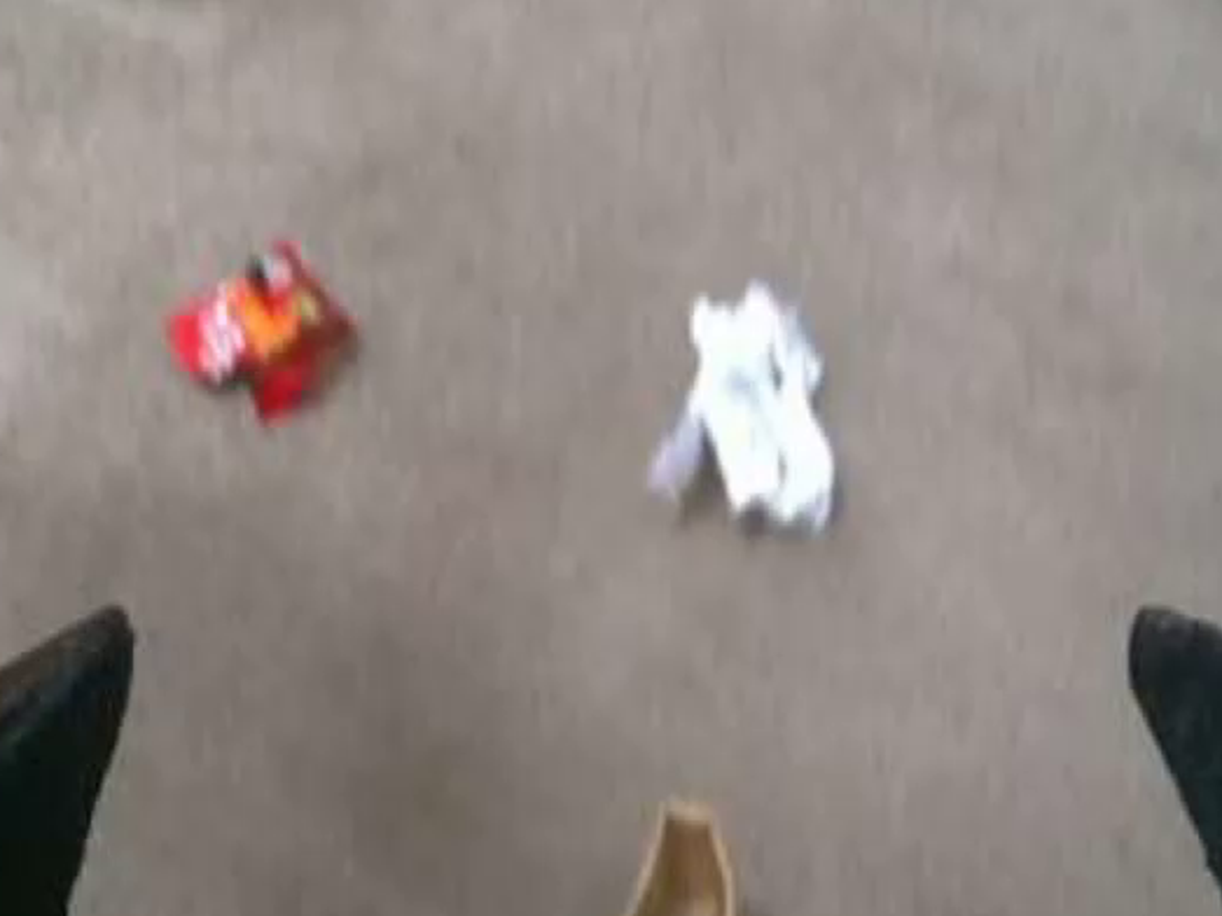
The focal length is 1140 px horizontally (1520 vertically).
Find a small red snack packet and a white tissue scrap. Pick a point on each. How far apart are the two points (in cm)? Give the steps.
Small red snack packet: at (272, 325), depth ≈ 49.3 cm
White tissue scrap: at (748, 407), depth ≈ 44.9 cm
Difference across the image ≈ 20.1 cm
Depth difference = 49.3 - 44.9 = 4.4 cm
Straight-line distance = √(difference across the image² + depth difference²) = √(20.1² + 4.4²) = 20.6 cm
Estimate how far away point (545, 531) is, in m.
0.443
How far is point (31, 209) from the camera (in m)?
0.565
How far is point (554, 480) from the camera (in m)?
0.457
